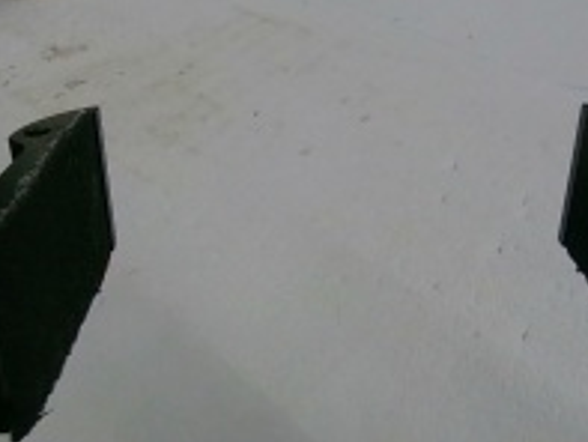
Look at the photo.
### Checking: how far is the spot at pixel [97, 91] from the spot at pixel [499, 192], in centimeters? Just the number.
17.0

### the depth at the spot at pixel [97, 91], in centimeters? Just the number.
27.5

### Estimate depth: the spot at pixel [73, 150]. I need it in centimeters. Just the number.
9.9

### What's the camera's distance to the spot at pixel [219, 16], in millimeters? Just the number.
324

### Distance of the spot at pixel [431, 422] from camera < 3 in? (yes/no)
no

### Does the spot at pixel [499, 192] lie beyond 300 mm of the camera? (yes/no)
no

